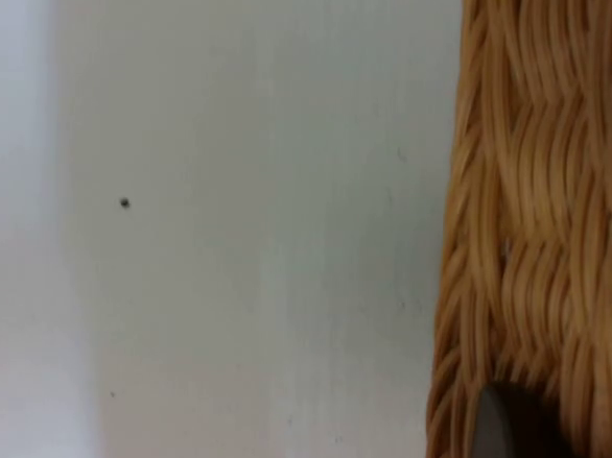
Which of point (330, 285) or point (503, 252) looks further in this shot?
point (330, 285)

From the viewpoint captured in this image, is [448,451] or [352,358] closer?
[448,451]

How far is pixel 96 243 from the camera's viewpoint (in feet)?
0.576

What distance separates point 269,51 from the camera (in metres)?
0.197

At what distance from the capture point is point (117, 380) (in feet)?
0.583

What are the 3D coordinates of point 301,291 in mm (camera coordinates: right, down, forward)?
(-1, 20, 199)

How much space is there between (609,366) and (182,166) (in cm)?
12.6

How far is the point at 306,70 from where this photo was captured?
0.661 ft

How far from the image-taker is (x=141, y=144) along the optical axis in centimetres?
18.1

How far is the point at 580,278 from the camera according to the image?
107 millimetres

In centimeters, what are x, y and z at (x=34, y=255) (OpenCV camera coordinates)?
(-7.1, 0.7, 16.9)

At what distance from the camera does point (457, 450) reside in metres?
0.149

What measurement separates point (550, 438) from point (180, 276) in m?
0.118

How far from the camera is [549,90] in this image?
126 millimetres

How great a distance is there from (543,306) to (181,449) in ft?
0.376

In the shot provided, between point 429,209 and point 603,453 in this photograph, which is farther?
point 429,209

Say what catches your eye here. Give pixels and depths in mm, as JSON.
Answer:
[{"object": "woven wall", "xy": [539, 189], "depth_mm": 125}]

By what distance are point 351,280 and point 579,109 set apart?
0.100 m
